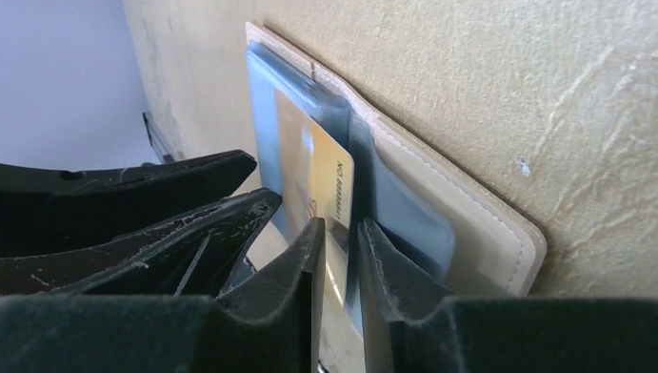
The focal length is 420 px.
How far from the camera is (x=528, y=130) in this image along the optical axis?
0.276 feet

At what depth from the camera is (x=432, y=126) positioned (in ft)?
0.358

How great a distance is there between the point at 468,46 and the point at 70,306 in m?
0.088

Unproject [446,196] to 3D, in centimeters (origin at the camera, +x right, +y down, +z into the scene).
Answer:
(3.1, 0.3, 10.9)

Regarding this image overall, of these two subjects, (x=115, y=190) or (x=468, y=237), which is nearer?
(x=468, y=237)

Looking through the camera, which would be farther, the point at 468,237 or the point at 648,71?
the point at 468,237

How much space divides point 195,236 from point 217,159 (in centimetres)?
4.6

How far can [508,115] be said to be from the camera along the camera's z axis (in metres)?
0.087

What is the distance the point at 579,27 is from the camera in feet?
0.228

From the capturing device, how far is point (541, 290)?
0.093m

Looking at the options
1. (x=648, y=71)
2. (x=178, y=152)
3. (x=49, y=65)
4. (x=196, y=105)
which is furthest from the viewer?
(x=49, y=65)

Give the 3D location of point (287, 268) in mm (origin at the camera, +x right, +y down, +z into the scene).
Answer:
(-9, 19, 95)

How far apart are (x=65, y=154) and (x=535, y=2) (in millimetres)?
791

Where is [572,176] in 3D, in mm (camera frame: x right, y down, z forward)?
(48, -2, 78)

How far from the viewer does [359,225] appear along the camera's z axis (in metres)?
0.133

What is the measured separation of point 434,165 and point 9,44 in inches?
28.94

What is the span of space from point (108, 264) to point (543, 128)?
15.0cm

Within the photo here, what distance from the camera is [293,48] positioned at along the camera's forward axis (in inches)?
6.32

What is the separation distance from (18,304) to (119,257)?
0.135 metres

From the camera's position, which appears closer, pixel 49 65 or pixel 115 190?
pixel 115 190

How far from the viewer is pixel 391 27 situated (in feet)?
0.371

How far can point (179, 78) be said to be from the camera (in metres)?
0.397

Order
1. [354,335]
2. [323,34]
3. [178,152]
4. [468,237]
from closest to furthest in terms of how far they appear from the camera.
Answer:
[468,237]
[323,34]
[354,335]
[178,152]
